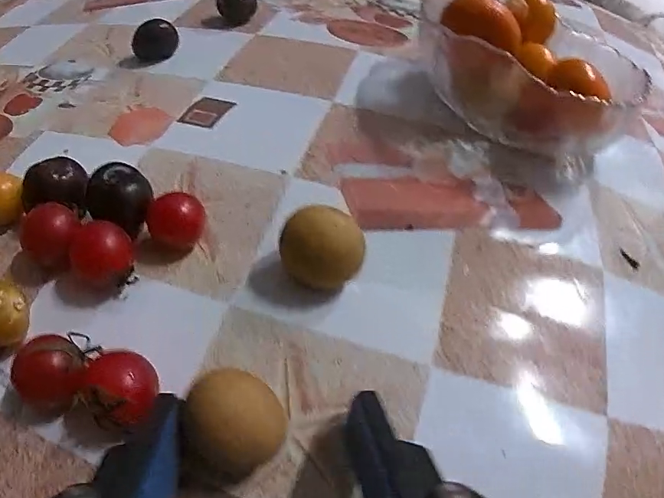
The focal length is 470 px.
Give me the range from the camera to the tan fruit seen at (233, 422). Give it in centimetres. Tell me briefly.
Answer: The tan fruit seen at (233, 422) has a depth from the camera of 10.7 centimetres.
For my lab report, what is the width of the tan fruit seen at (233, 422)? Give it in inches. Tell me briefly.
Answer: The tan fruit seen at (233, 422) is roughly 1.0 inches across.
